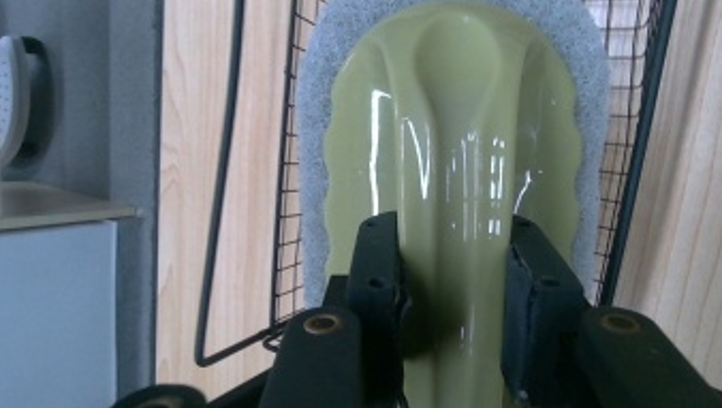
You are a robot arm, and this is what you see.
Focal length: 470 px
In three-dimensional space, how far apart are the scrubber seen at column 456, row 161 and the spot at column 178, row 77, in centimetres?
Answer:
~33.9 cm
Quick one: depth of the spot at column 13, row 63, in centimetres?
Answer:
~152.2 cm
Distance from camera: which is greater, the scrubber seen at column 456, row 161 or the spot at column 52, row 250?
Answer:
The spot at column 52, row 250
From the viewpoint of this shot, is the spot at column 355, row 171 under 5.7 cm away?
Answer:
Nope
